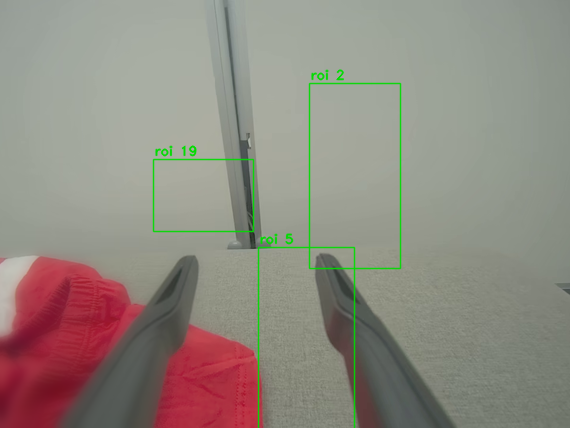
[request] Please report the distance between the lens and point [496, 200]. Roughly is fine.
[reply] 746 mm
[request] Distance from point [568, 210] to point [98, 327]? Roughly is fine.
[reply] 993 mm
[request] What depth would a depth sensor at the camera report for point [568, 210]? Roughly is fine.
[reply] 757 mm
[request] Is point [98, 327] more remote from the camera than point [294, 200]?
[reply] No
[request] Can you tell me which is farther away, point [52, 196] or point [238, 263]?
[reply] Point [52, 196]
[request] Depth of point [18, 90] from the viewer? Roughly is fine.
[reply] 609 mm
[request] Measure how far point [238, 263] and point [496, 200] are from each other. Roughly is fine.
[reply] 666 mm
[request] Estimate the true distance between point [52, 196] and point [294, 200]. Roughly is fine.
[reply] 624 mm
